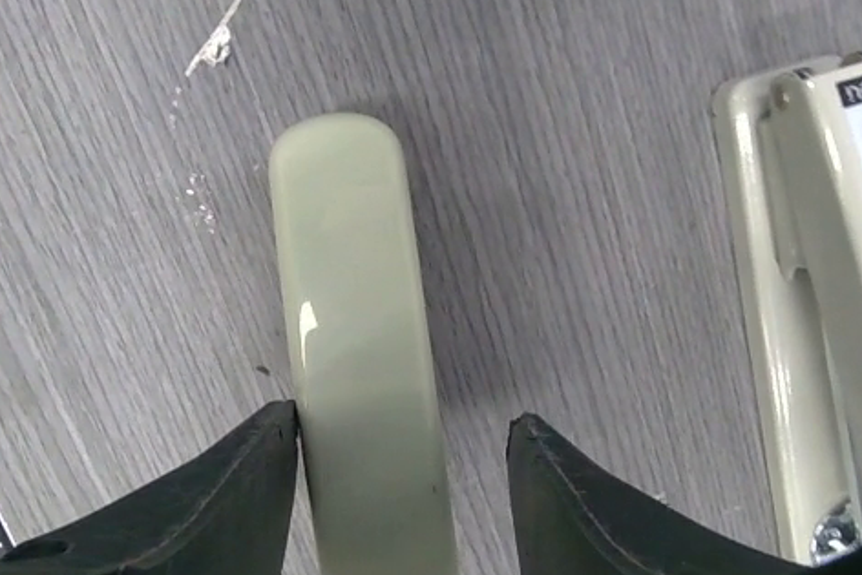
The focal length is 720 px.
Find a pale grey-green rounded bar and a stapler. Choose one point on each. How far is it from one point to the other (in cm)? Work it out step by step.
Pale grey-green rounded bar: pixel (366, 355), depth ≈ 13.8 cm
Stapler: pixel (850, 291), depth ≈ 15.4 cm
Gap in the image plane ≈ 10.5 cm
Depth gap = 15.4 - 13.8 = 1.6 cm
Distance = √(gap in the image plane² + depth gap²) = √(10.5² + 1.6²) = 10.6 cm
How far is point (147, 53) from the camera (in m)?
0.169
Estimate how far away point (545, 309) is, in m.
0.189
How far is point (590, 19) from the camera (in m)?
0.173
